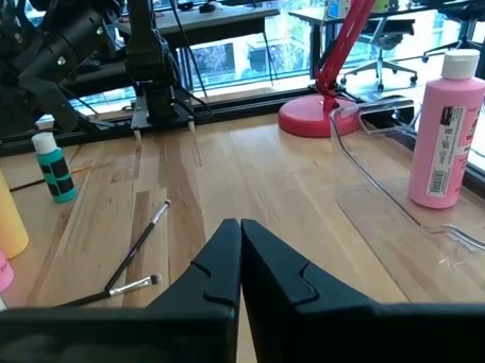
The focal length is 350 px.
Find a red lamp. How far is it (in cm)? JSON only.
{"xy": [304, 111], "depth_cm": 61.6}
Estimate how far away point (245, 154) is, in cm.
55.8
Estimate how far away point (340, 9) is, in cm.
212.2
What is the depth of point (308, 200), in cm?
42.9
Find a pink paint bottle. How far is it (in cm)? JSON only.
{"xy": [455, 92], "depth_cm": 32.0}
